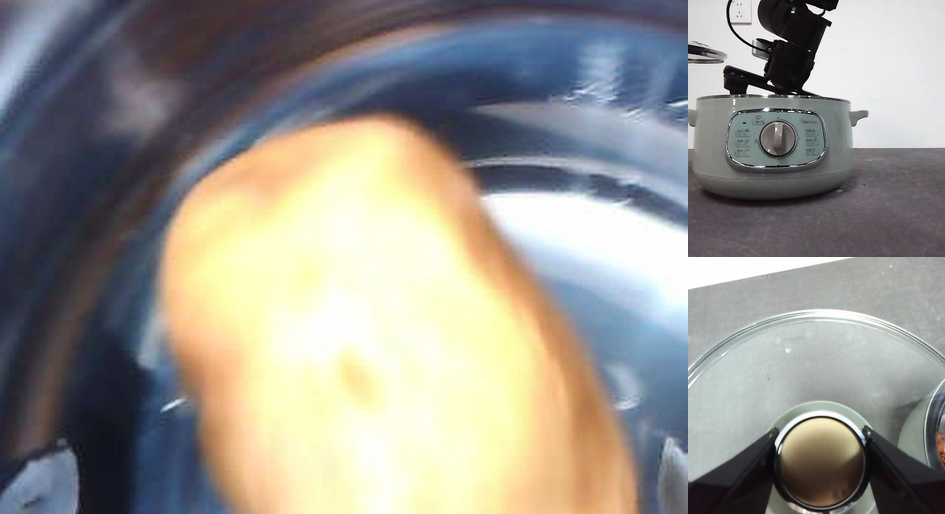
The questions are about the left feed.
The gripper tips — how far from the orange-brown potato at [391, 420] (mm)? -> 49 mm.
